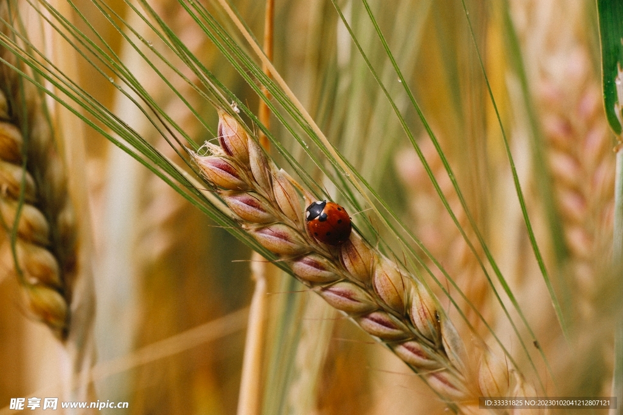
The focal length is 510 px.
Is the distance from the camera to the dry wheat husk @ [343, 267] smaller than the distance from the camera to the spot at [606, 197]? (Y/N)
Y
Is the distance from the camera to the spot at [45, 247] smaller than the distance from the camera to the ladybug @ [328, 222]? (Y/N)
N
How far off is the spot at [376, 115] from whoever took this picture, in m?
Looks like 0.109 meters.
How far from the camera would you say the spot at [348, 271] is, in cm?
About 7.3 centimeters from the camera.
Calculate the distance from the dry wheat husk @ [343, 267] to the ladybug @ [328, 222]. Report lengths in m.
Just about 0.008 meters.
